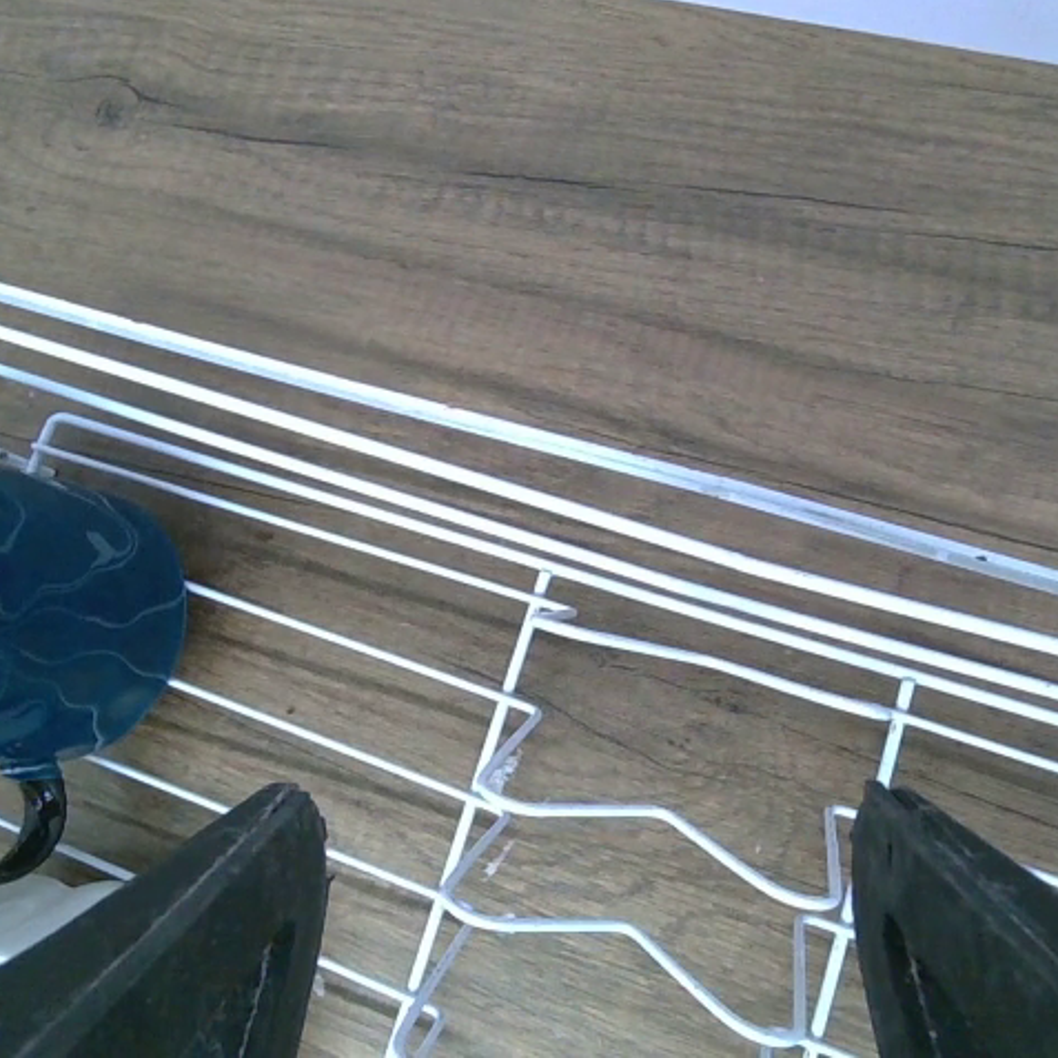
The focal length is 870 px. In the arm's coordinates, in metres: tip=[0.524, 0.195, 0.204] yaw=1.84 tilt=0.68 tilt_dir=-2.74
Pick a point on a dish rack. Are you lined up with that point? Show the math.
Dish rack: pixel (517, 537)
Spot straight below the gripper: (649, 771)
Gap right in the image ≈ -0.035 m
Gap up in the image ≈ 0.067 m
Image right, in the arm's axes = (cos(yaw), sin(yaw)) = (cos(1.84), sin(1.84)) = (-0.266, 0.964)
Image up, in the arm's axes = (-sin(yaw), cos(yaw)) = (-0.964, -0.266)
Move = gap right × image right + gap up × image up = -0.035 × (-0.266, 0.964) + 0.067 × (-0.964, -0.266) = (-0.055, -0.052) m
Target = tip + move = (0.524, 0.195) + (-0.055, -0.052) = (0.469, 0.143) m
Length of the move = √((-0.055)² + (-0.052)²) = 0.076 m
Lined up (within 0.02 m)? 0.076 ≥ 0.02, so no
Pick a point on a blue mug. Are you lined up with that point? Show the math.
Blue mug: pixel (25, 593)
Spot straight below the gripper: (649, 771)
Gap right in the image ≈ -0.158 m
Gap up in the image ≈ 0.046 m
Image right, in the arm's axes = (cos(yaw), sin(yaw)) = (cos(1.84), sin(1.84)) = (-0.266, 0.964)
Image up, in the arm's axes = (-sin(yaw), cos(yaw)) = (-0.964, -0.266)
Move = gap right × image right + gap up × image up = -0.158 × (-0.266, 0.964) + 0.046 × (-0.964, -0.266) = (-0.002, -0.165) m
Target = tip + move = (0.524, 0.195) + (-0.002, -0.165) = (0.522, 0.030) m
Length of the move = √((-0.002)² + (-0.165)²) = 0.165 m
Lined up (within 0.02 m)? 0.165 ≥ 0.02, so no
